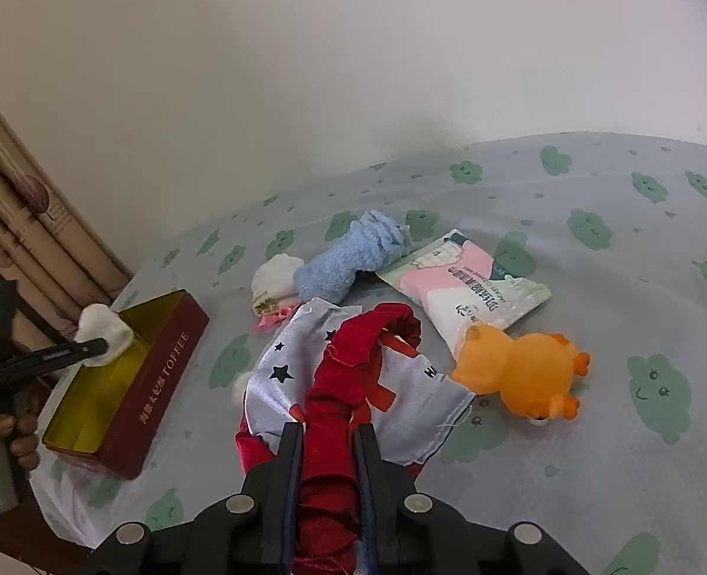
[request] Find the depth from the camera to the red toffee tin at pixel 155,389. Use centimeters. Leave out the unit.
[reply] 32.7
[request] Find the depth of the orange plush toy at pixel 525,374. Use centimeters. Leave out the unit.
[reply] 18.1
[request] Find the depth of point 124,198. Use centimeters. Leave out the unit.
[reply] 74.1
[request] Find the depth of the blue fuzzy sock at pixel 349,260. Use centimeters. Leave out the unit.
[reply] 32.2
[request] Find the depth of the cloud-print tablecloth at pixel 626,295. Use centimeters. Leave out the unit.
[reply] 22.7
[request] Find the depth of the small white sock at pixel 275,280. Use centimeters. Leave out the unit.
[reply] 37.6
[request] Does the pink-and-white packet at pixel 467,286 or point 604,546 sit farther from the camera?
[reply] pink-and-white packet at pixel 467,286
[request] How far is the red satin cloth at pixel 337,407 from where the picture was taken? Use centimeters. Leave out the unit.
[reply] 11.4
